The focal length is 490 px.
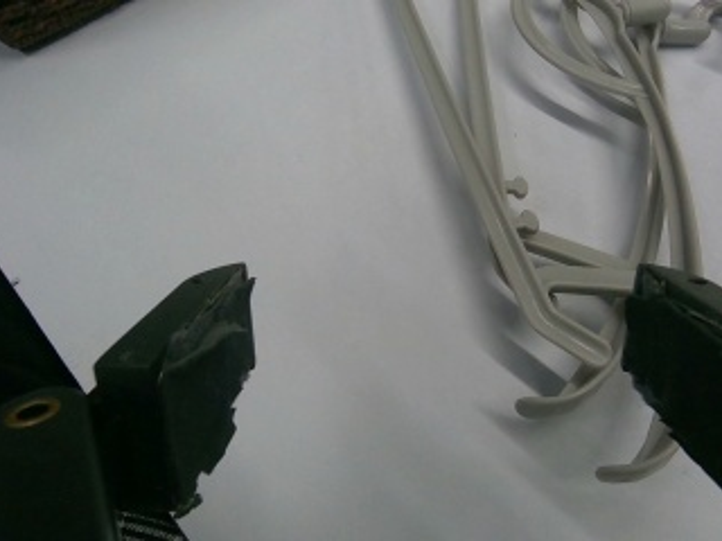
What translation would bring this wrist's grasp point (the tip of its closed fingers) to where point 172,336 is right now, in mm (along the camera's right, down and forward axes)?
(-43, 1, -39)

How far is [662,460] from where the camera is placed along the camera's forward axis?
145 mm

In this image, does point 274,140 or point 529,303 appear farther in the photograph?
point 274,140

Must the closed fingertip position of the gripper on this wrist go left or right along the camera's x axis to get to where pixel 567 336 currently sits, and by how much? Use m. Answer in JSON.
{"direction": "right", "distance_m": 0.051}

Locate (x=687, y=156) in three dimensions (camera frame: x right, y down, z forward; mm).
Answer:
(155, -54, 222)

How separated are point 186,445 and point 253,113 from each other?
21.8 centimetres

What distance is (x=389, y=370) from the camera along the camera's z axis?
185 mm

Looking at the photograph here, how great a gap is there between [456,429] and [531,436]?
2.6cm

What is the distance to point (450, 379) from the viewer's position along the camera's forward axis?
0.594 feet

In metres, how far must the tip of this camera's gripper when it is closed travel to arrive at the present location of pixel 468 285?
0.093

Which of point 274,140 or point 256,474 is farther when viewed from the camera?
point 274,140

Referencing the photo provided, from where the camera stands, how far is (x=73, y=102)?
274 millimetres

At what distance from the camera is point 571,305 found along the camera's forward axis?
0.622 feet

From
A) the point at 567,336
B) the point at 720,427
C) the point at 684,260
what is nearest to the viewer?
the point at 720,427

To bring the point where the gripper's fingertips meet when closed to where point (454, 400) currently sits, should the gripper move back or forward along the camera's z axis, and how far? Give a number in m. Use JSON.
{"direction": "forward", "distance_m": 0.066}

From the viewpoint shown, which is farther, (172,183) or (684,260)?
(172,183)

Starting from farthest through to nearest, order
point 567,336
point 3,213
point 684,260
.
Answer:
point 3,213, point 684,260, point 567,336

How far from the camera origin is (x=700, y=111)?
0.767 feet

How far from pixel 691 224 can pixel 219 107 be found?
23.1cm

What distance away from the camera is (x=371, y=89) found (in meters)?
0.261

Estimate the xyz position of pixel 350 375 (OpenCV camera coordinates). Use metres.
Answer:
(-0.004, 0.040, 0.186)

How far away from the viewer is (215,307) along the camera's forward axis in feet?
0.275

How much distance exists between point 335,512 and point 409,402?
45mm

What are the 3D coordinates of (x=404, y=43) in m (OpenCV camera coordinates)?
(0.025, -0.129, 0.277)

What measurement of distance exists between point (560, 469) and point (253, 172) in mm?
183

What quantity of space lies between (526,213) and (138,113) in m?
0.207

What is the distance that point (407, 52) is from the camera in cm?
27.3
